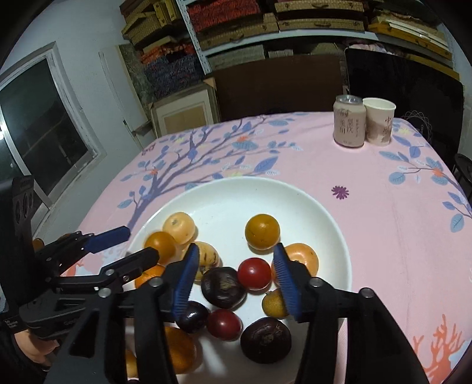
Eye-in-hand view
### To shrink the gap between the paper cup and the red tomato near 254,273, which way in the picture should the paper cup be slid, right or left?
left

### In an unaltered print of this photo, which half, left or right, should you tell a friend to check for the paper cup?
right

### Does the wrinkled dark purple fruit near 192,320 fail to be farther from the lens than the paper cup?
yes

